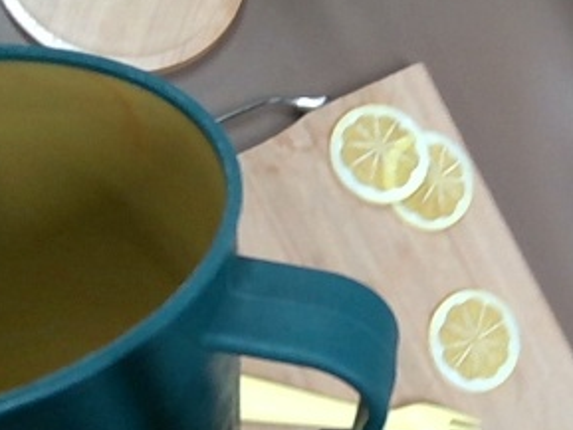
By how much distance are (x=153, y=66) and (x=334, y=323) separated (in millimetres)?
346

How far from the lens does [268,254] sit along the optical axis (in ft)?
1.398

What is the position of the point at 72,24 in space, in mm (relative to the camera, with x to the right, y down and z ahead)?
(-112, -102, 433)

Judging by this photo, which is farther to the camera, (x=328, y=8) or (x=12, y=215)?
(x=328, y=8)

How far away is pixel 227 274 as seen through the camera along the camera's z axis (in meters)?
0.117

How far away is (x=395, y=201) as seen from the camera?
1.450 ft

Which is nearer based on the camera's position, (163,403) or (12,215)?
(163,403)

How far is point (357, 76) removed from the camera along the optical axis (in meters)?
0.472

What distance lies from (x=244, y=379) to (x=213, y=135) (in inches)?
11.57

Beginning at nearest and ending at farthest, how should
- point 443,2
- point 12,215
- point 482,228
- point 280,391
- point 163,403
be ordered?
point 163,403 → point 12,215 → point 280,391 → point 482,228 → point 443,2

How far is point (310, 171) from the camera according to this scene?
1.440 feet

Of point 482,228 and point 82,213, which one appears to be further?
point 482,228

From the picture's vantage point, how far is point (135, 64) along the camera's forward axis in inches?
17.19

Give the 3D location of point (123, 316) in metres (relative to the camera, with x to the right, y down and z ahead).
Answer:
(-0.035, 0.022, 0.175)

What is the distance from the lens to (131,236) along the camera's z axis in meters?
0.162

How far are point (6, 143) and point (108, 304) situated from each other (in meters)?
0.042

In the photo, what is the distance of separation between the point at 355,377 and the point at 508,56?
422 mm

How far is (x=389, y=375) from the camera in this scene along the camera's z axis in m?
0.117

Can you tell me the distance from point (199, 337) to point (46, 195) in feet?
0.202

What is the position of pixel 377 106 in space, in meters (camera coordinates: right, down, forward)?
(0.054, -0.064, 0.450)

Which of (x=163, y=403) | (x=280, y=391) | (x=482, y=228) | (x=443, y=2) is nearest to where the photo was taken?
(x=163, y=403)

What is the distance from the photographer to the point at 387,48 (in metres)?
0.478

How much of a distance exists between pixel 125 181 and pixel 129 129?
12 millimetres
